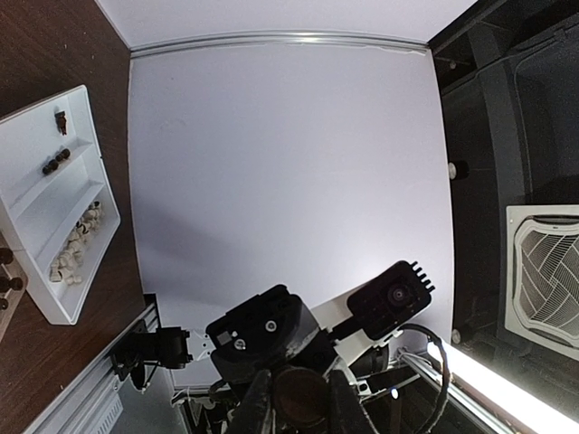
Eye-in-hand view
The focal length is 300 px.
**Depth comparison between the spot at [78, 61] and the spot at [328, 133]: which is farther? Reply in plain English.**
The spot at [328, 133], by depth.

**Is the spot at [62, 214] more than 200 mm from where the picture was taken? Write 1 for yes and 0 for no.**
1

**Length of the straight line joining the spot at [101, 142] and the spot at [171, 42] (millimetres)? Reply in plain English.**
About 417 mm, straight-line.

